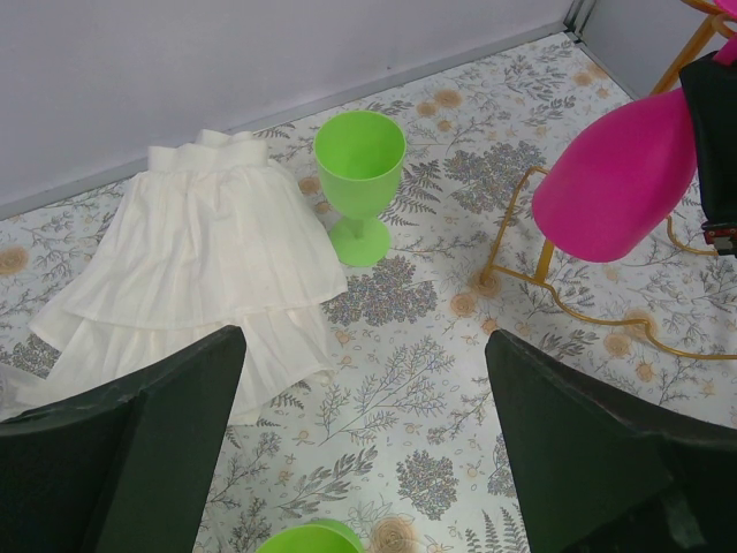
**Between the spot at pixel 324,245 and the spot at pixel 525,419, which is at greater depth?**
the spot at pixel 324,245

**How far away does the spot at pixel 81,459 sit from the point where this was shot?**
2.7 inches

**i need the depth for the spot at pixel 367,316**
19.9 inches

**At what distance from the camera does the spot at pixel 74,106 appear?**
20.0 inches

